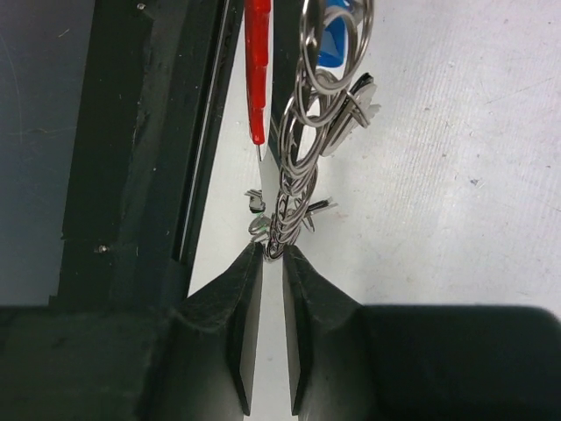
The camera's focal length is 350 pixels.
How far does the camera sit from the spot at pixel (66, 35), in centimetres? Around 35.7 centimetres.
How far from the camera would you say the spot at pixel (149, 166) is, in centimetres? Estimated at 34.2 centimetres.
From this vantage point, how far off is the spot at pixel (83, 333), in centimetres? Its depth is about 3.2 centimetres.
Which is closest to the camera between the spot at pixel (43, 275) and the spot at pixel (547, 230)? Closer: the spot at pixel (547, 230)
